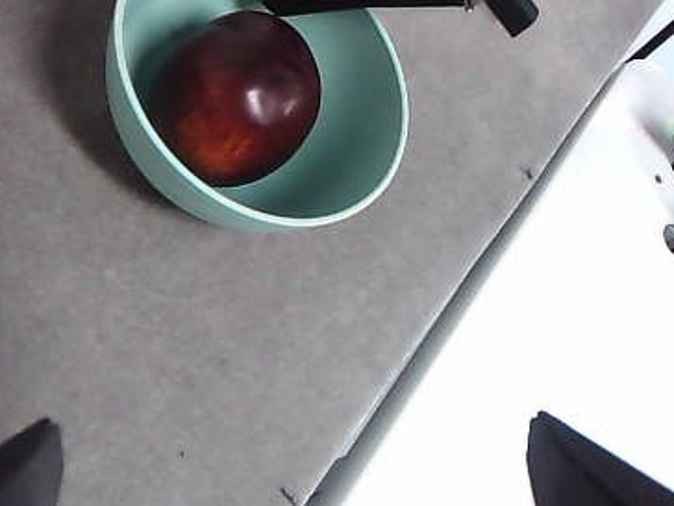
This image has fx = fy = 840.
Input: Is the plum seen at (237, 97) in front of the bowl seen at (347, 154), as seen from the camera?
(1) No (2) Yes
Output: (2)
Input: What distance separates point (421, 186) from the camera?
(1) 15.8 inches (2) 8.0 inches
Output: (1)
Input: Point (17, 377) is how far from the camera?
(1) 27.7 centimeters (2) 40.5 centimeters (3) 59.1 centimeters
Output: (1)
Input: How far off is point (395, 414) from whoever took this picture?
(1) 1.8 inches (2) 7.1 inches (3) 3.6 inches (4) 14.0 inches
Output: (4)
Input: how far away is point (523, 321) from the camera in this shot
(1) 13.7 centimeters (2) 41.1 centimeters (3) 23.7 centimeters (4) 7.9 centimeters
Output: (2)
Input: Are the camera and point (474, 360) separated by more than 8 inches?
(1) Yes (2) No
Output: (1)
